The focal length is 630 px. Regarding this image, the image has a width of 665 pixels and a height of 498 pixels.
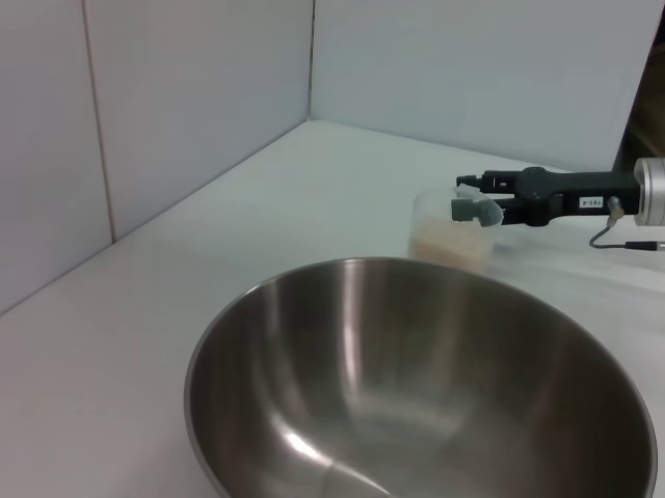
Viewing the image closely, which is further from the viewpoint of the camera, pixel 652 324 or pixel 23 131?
pixel 652 324

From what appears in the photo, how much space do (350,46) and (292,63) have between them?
0.08m

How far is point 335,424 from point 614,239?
38.2 cm

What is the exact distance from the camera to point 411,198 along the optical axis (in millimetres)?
681

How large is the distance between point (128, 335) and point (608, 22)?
0.58 meters

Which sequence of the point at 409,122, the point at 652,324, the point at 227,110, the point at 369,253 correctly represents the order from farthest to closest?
the point at 409,122, the point at 227,110, the point at 369,253, the point at 652,324

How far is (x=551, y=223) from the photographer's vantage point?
0.65 meters

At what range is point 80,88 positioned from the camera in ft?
1.59

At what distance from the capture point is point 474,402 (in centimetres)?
40.1

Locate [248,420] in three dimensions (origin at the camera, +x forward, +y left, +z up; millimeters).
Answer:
(359, 43, -96)

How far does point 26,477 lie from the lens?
1.170 ft

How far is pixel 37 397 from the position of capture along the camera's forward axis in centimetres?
40.7

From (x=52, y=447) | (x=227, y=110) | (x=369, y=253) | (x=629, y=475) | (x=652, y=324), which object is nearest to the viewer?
(x=629, y=475)

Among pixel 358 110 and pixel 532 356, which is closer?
pixel 532 356

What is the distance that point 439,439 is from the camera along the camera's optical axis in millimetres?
390

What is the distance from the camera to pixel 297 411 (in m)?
0.39

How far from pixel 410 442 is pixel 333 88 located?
57.2 cm

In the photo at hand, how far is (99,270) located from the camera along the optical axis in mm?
532

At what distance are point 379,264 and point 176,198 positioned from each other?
0.979 feet

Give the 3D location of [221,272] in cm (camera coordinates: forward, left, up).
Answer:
(54.0, 8.8, -1.8)

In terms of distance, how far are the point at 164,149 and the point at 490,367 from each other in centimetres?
36.7

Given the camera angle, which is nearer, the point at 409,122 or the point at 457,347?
the point at 457,347

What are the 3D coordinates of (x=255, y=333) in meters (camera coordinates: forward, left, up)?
(0.371, 0.041, -0.048)
